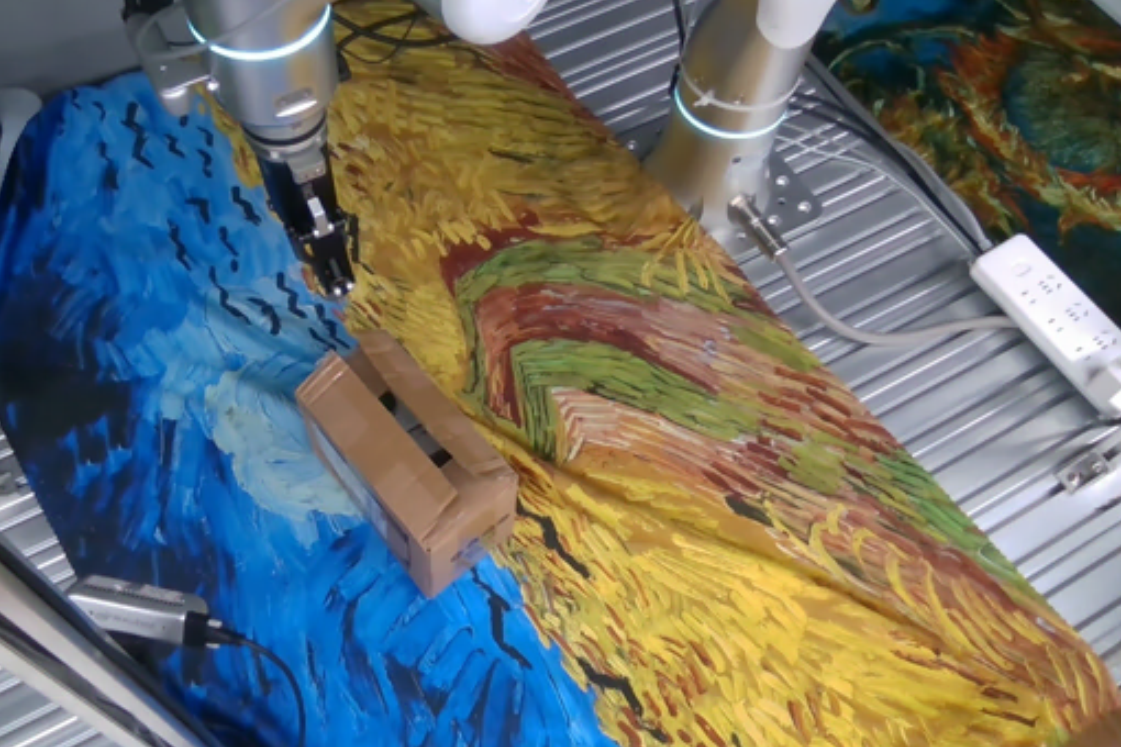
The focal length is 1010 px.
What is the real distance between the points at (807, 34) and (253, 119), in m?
0.559
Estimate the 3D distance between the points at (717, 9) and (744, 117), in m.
0.123
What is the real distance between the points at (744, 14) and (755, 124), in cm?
14.5
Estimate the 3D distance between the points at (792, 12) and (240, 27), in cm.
53.0
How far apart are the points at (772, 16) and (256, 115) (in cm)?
49.9
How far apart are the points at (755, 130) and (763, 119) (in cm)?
1.7
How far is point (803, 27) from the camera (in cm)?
97.0
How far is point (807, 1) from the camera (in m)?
0.931
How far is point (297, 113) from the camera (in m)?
0.755
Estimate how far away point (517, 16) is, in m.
0.669
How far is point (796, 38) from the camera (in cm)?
98.2
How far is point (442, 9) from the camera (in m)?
0.653
